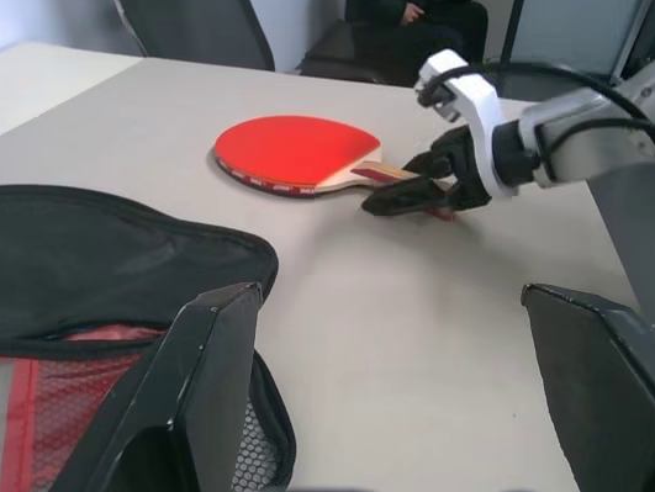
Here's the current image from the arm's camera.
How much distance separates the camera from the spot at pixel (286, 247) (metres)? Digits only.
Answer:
0.399
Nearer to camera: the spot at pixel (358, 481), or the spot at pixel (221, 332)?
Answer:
spot at pixel (221, 332)
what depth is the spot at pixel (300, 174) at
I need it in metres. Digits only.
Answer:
0.473
